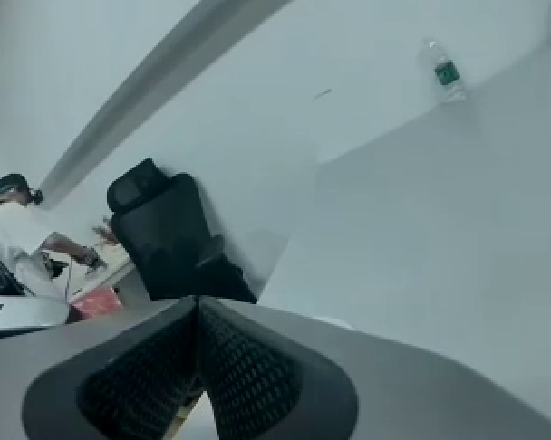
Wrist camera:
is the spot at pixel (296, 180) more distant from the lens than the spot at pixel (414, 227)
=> Yes.
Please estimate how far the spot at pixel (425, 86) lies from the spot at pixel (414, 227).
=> Roughly 0.647 m.
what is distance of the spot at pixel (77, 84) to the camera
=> Roughly 0.977 m.
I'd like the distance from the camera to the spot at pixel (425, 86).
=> Roughly 0.810 m.
